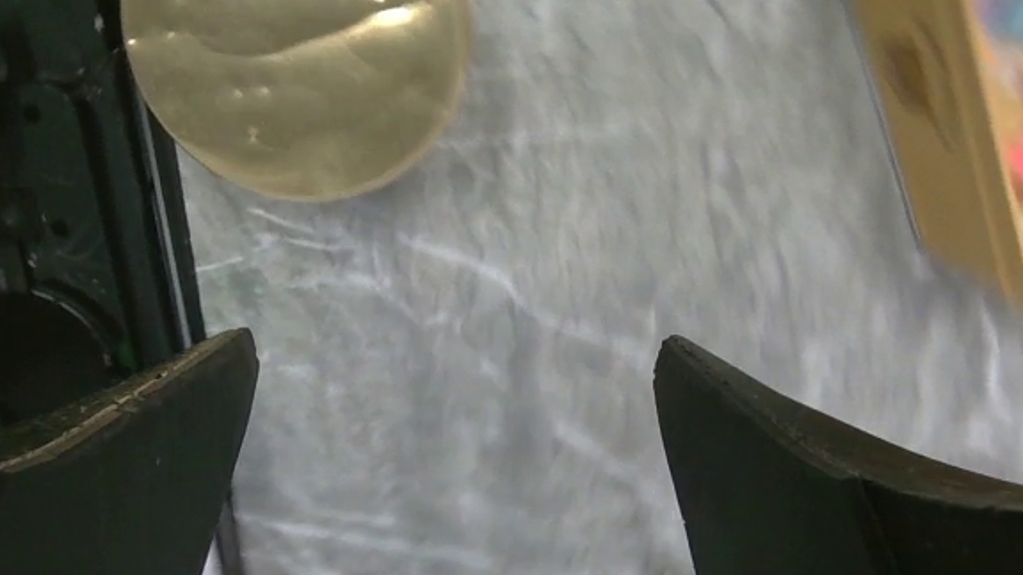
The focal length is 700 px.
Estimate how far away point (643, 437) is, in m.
0.29
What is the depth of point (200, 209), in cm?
25.4
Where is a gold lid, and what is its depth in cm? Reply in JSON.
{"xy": [296, 16], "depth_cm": 16.6}
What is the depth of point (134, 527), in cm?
10.0
